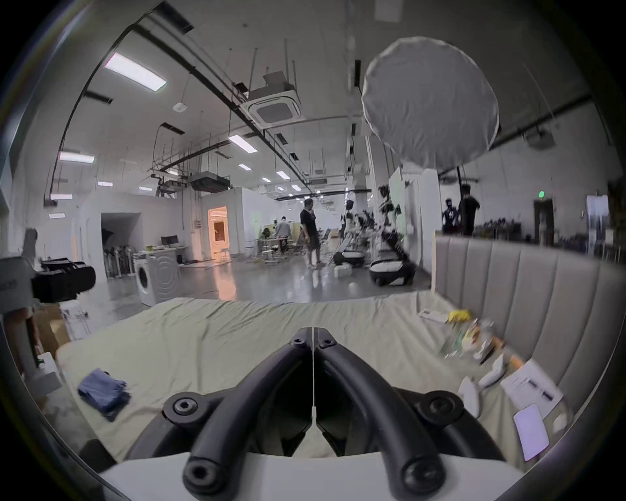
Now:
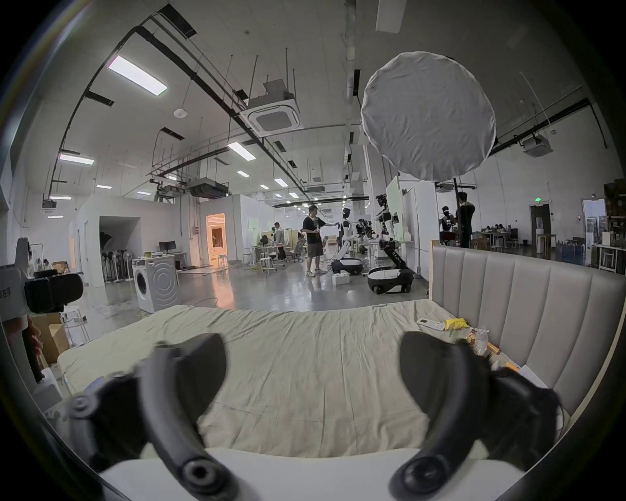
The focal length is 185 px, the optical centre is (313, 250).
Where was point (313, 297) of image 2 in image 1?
[314, 289]
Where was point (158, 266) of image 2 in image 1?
[159, 260]
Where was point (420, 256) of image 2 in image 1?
[422, 248]
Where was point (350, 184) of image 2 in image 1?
[352, 177]
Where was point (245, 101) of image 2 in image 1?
[246, 93]
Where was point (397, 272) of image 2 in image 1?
[399, 264]
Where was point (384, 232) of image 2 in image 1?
[387, 223]
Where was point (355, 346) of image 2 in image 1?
[356, 337]
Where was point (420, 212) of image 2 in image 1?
[423, 205]
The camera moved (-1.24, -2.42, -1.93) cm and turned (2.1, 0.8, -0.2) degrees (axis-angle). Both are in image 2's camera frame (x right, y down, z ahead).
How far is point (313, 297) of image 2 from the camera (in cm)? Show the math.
Match in image 1: (314, 289)
Lens distortion: small
Corrected for the turn = (314, 289) rotated by (-2.1, -0.8, 0.2) degrees = (311, 296)
Shift in x = 311 - 313 = -2 px, too small to triangulate
Depth by eye: about 297.0 cm
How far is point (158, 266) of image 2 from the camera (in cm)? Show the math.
Match in image 1: (159, 260)
Lens distortion: too large to triangulate
Depth by eye: about 210.8 cm
